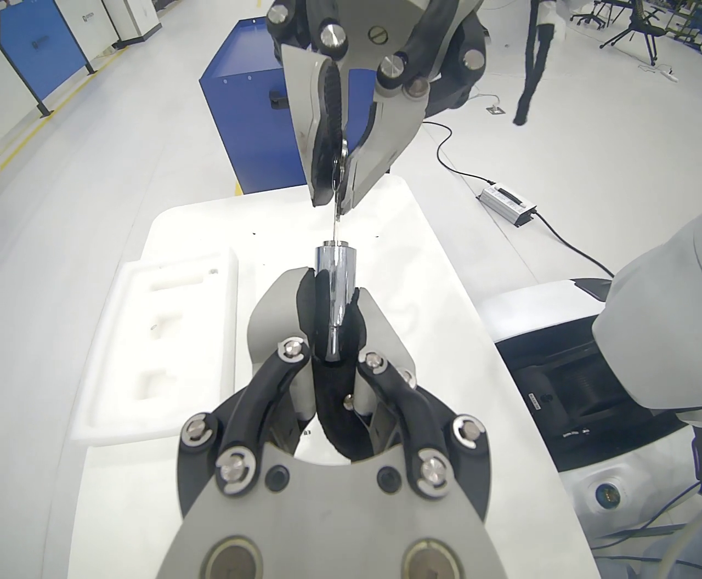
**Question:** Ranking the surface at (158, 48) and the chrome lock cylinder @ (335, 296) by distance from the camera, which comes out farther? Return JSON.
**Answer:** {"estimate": "surface at (158, 48)"}

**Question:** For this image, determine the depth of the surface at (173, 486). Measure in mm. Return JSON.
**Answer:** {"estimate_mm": 310}

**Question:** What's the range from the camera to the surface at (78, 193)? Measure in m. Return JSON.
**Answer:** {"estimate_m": 1.733}

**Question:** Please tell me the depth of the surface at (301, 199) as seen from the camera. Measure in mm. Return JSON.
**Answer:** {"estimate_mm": 603}

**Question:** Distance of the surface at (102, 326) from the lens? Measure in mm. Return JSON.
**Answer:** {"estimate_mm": 401}

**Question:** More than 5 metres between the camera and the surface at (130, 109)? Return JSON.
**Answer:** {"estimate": false}

